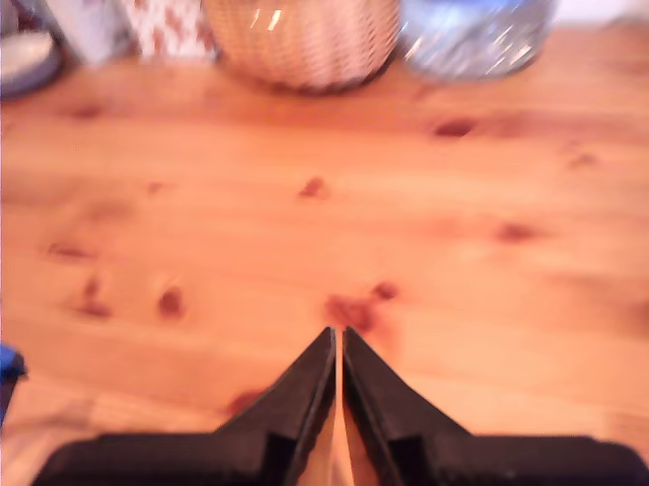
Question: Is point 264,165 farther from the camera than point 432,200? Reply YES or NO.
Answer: YES

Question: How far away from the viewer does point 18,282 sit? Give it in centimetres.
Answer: 36.2 cm

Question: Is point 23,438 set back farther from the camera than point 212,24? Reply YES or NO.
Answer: NO

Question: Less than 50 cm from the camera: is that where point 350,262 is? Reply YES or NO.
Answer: YES

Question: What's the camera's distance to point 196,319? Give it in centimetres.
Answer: 31.6 cm

